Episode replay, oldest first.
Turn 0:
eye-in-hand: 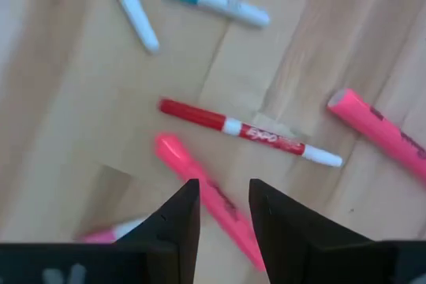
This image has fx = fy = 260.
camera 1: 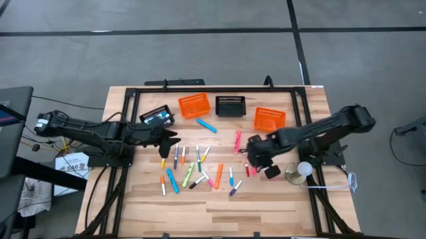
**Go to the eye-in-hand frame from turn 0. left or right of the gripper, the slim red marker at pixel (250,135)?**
right

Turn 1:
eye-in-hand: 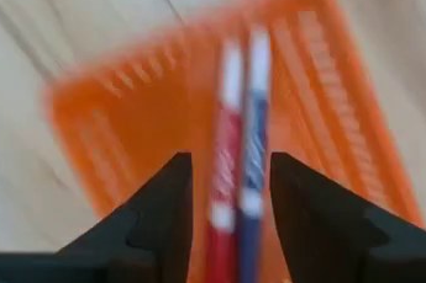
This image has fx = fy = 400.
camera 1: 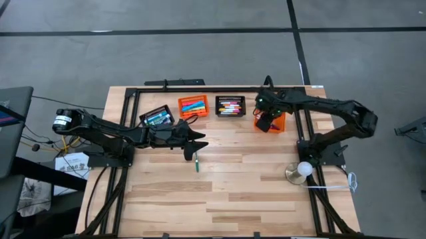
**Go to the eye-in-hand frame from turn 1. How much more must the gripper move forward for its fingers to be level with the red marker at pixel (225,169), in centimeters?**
about 7.6 cm

